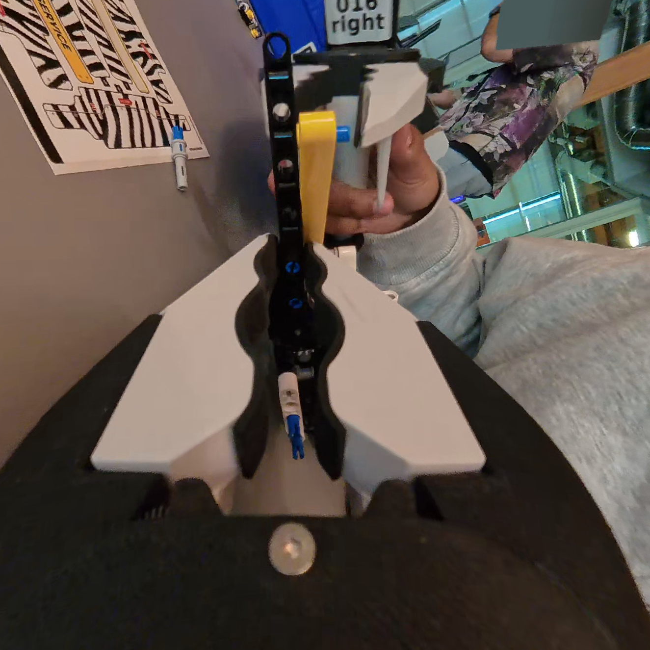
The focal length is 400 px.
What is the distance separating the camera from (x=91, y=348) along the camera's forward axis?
115mm

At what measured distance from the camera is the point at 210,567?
5.2 cm

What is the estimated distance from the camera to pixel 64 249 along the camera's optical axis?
0.370 feet

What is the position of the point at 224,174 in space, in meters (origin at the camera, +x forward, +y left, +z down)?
(0.219, 0.060, -0.090)

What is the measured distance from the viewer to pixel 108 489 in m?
0.062

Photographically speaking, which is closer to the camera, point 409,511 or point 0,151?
point 409,511

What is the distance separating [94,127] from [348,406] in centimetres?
14.0

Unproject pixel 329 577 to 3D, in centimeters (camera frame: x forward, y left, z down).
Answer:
(5.2, 0.0, 3.0)

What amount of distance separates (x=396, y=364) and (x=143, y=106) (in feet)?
0.543

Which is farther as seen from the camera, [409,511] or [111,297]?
[111,297]

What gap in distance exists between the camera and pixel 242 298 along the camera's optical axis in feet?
0.326

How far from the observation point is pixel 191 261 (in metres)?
0.171

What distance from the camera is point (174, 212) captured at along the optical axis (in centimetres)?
16.8

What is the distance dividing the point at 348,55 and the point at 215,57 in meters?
0.111

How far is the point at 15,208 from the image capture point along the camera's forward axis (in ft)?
0.332

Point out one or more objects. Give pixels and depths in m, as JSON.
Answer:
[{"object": "person", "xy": [531, 94], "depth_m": 1.450}, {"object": "yellow beam", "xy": [317, 175], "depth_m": 0.117}, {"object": "blue pin", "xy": [342, 131], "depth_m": 0.115}, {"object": "long black beam", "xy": [281, 140], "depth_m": 0.112}]

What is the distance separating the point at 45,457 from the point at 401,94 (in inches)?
6.39
